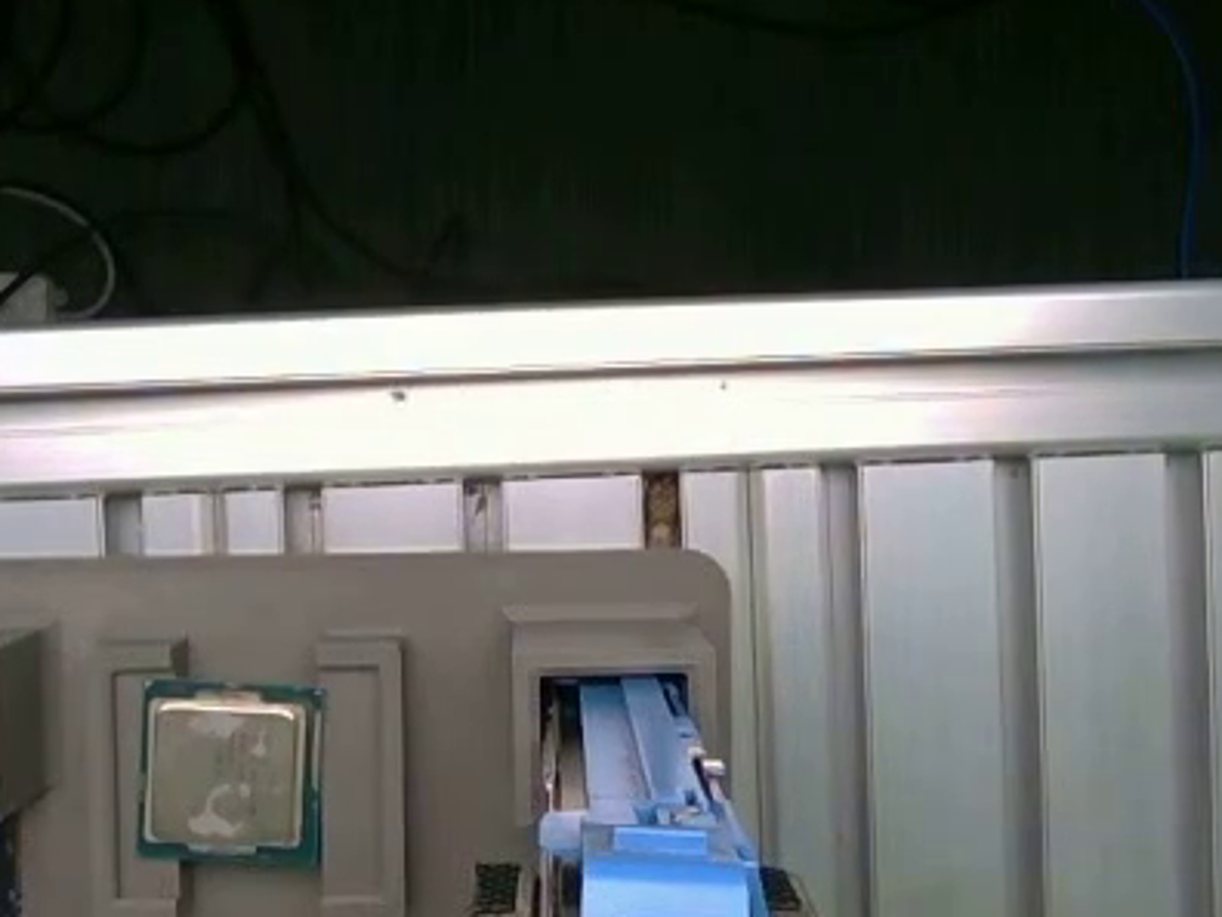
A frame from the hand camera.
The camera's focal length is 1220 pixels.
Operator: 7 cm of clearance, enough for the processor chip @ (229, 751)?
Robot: yep
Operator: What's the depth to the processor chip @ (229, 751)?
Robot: roughly 252 mm
